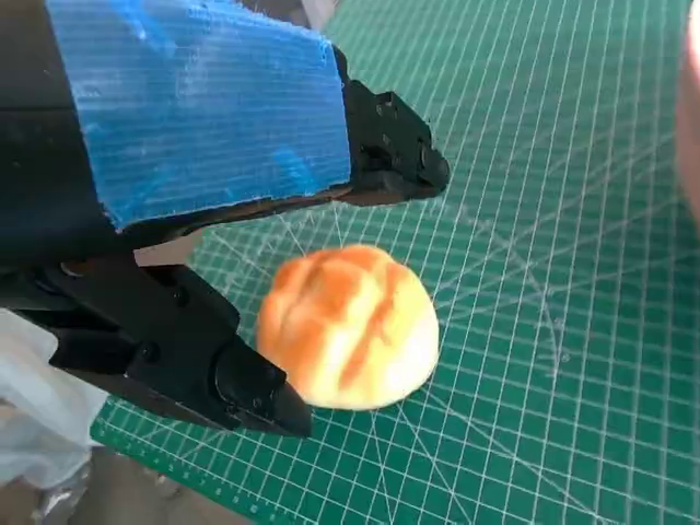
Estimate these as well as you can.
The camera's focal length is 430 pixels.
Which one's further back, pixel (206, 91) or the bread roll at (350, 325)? The bread roll at (350, 325).
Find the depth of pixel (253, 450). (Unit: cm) About 19.4cm.
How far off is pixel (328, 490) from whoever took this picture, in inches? About 6.9in.
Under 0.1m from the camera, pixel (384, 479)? No.
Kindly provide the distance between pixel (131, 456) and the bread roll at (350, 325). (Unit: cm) About 13.5cm.
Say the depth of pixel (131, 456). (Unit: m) About 0.209m.
